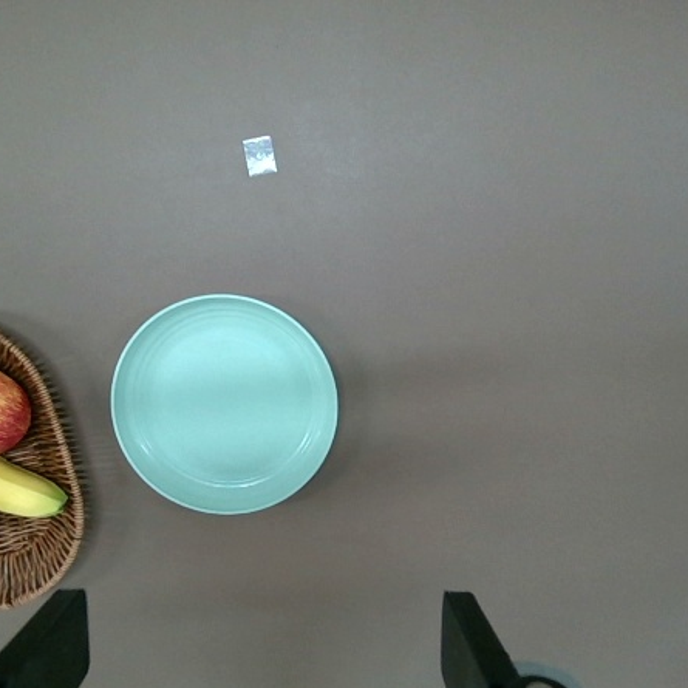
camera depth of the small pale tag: 50 cm
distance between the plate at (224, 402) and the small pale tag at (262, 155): 22 cm
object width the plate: 20 cm
